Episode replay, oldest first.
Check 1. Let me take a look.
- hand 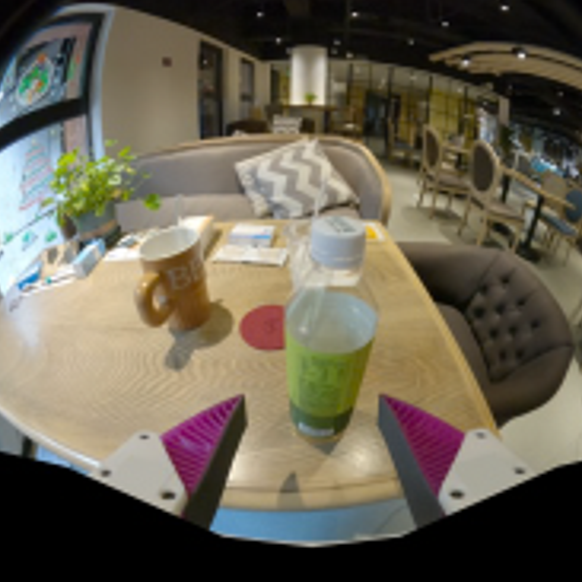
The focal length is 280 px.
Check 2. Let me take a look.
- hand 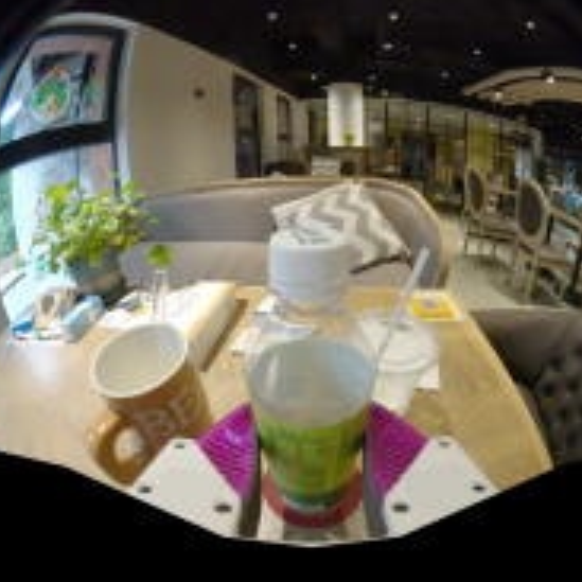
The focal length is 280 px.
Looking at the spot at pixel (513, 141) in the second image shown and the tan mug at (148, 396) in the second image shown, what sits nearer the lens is the tan mug at (148, 396) in the second image shown.
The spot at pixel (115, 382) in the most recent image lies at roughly 19.4 cm from the camera.
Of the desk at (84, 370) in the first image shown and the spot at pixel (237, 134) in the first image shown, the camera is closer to the desk at (84, 370) in the first image shown.
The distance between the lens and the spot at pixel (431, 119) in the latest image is 458.8 cm.
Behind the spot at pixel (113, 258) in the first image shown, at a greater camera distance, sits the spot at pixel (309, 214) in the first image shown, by 66.5 cm.
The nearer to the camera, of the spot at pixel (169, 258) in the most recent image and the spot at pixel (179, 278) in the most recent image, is the spot at pixel (169, 258) in the most recent image.
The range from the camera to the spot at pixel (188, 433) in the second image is 19.0 cm.
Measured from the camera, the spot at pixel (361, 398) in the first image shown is 29.6 cm away.
